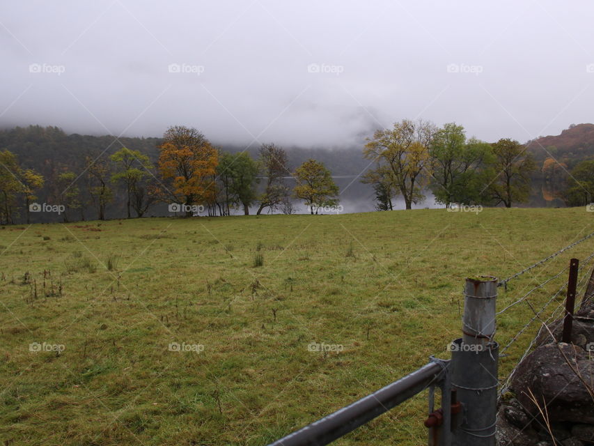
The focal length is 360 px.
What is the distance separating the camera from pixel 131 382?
19.5 ft

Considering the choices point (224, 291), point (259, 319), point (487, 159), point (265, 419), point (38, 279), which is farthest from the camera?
point (487, 159)

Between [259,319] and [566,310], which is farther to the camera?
[259,319]

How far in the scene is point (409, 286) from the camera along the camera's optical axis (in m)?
10.7

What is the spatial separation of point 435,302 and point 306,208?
50.7 meters

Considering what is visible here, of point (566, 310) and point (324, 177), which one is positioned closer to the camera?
point (566, 310)

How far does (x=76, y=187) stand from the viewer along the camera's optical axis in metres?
57.3

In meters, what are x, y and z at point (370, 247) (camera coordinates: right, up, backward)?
(3.84, -1.28, -18.52)

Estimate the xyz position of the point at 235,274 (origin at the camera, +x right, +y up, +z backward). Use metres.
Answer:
(-2.18, -1.84, -12.89)

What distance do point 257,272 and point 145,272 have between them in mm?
4317

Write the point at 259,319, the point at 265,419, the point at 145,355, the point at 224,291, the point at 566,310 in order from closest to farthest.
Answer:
1. the point at 566,310
2. the point at 265,419
3. the point at 145,355
4. the point at 259,319
5. the point at 224,291

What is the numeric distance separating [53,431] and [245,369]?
8.77 ft

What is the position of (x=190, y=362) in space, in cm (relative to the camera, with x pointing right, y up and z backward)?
(-190, -250, -654)

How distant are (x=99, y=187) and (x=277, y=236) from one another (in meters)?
40.1

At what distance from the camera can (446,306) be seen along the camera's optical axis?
886cm

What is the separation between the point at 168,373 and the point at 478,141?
61.8m

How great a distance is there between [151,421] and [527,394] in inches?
181

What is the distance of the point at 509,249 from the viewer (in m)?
16.1

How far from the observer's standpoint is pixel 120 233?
3217 centimetres

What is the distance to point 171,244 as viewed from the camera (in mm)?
22821

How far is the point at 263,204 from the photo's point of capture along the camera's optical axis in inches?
2228

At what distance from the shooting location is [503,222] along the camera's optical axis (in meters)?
25.8

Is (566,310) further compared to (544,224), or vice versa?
(544,224)
